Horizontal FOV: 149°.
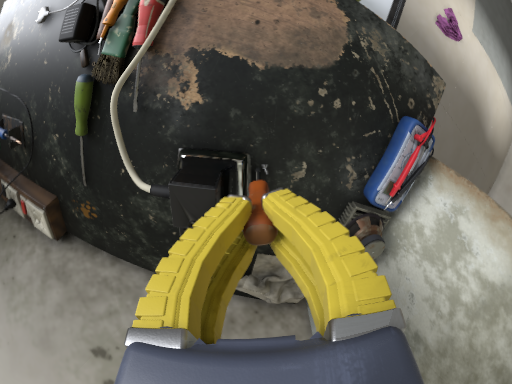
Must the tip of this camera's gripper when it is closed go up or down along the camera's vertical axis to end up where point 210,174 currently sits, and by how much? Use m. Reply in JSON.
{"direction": "up", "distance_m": 0.037}

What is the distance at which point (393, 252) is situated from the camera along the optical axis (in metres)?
0.279

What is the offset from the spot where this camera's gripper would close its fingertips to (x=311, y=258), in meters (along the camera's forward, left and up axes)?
(-0.063, -0.022, -0.009)

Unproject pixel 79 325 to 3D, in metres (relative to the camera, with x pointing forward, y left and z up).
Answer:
(0.198, 0.333, -0.252)

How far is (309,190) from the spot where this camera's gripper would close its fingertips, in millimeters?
155

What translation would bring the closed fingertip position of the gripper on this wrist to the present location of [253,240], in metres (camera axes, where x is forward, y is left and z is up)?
(-0.017, 0.005, -0.011)

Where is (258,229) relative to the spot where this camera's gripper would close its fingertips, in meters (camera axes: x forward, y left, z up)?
(-0.020, 0.001, -0.003)

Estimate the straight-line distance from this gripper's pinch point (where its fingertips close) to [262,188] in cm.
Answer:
4.1

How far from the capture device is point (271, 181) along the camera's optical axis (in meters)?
0.271

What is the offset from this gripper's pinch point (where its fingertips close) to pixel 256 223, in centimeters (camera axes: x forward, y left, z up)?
(-1.9, 0.3, 0.1)

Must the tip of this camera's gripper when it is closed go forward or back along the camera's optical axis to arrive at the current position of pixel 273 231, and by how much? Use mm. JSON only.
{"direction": "back", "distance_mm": 18}

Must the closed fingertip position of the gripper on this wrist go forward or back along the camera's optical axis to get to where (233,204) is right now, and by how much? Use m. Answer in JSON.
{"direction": "back", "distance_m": 0.019}

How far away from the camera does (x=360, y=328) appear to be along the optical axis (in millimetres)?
42

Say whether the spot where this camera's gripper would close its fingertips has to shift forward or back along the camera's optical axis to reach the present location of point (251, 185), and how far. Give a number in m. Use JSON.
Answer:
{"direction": "forward", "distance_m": 0.042}

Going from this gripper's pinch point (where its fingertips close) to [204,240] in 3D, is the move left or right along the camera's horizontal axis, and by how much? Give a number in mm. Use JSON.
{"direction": "left", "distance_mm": 29}

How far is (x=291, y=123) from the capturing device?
0.230 metres

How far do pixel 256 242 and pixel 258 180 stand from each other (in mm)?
78

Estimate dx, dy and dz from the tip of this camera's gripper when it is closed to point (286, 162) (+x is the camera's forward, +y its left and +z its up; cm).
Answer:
(11.2, -3.8, 6.0)
